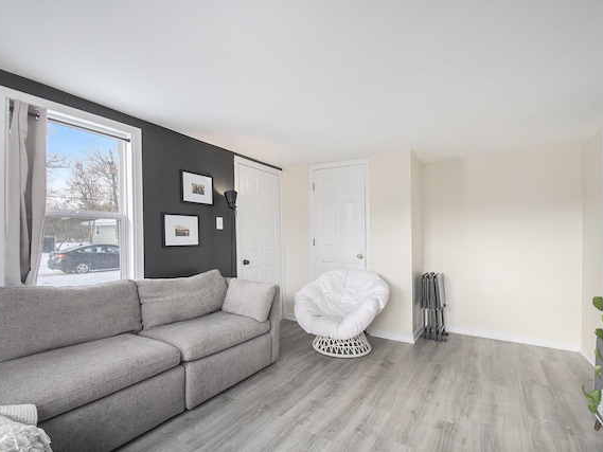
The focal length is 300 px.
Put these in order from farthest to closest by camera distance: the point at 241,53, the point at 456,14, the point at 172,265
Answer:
the point at 172,265 → the point at 241,53 → the point at 456,14

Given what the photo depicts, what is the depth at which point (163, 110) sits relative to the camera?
8.27 feet

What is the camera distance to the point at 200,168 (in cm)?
331

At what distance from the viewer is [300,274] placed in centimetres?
446

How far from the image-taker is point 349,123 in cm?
275

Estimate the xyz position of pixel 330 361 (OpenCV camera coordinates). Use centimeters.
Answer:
(29, 135, 301)

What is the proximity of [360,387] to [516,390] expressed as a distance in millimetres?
1257

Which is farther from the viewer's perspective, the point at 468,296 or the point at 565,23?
the point at 468,296

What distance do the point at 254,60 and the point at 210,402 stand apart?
7.83ft

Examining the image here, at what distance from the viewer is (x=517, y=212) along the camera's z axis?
3563 mm

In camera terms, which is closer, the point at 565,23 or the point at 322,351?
the point at 565,23

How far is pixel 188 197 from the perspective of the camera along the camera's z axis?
3137mm

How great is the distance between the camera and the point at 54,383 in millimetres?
1541

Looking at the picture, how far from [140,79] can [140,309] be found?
5.57 ft

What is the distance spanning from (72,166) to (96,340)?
1.34 metres

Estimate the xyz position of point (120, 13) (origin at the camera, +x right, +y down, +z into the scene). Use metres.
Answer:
(-0.84, -0.99, 1.42)

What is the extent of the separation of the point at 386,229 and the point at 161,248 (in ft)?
8.36

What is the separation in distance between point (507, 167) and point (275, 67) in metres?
3.21

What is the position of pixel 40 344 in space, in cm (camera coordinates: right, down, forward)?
(-160, 73, 188)

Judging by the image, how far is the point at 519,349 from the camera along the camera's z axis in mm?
3297

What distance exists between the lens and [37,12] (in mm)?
1425

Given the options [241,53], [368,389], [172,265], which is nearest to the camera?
[241,53]
